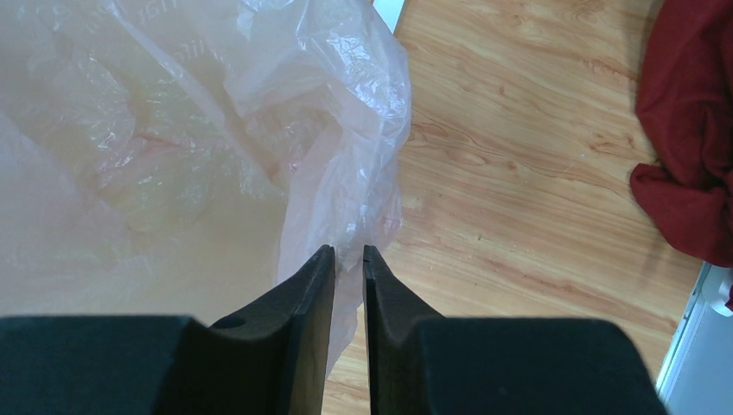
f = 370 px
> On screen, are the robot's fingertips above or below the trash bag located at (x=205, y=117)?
Below.
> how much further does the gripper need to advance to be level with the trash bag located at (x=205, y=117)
About 166 mm.
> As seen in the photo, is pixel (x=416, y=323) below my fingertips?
Yes.
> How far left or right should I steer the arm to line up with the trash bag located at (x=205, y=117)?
122 mm to the left.
